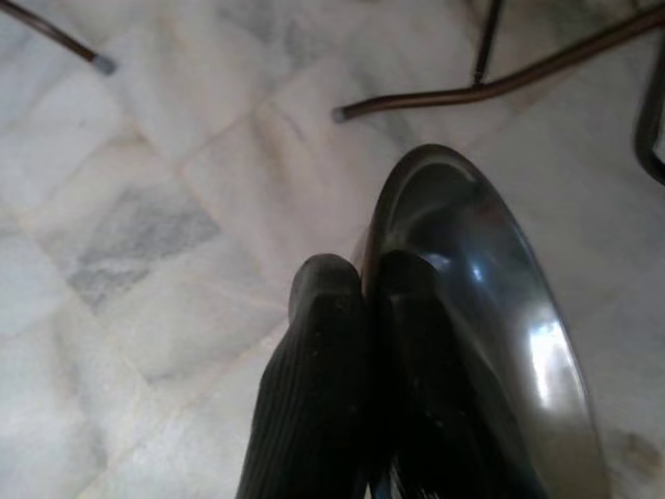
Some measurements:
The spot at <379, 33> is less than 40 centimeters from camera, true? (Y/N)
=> N
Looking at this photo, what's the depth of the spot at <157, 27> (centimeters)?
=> 81.3 centimeters or so.
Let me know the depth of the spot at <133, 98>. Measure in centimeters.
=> Around 77.5 centimeters.
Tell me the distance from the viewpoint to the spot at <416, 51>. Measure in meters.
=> Roughly 0.812 meters from the viewpoint.
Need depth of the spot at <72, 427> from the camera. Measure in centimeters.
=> Somewhere near 65.7 centimeters.
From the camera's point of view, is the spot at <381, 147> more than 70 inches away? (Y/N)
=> N
